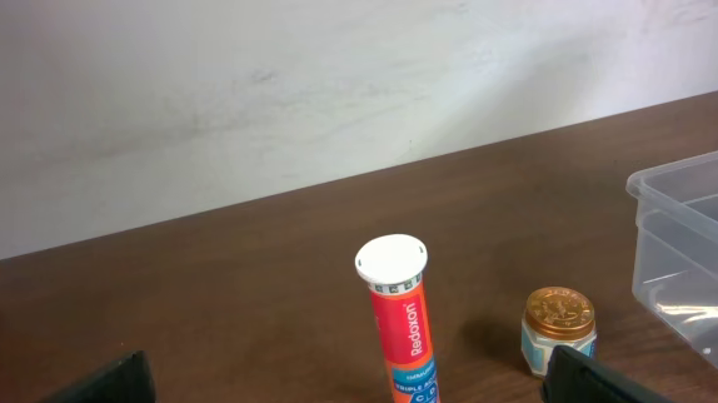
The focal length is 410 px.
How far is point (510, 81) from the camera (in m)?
0.58
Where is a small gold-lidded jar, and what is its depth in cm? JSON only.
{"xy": [558, 323], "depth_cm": 24.0}
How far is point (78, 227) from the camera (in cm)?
61.6
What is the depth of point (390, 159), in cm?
62.0
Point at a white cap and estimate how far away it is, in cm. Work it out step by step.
Position in the image: (392, 258)
Edge pixels: (355, 263), (427, 255)
Apparent span = √((427 - 355)² + (263 - 255)²) = 72 px
Actual span ≈ 3.2 cm
Depth = focal length · actual span / apparent span = 410 · 3.2 / 72 = 18.2 cm
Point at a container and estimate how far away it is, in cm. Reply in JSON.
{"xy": [692, 279], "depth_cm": 25.4}
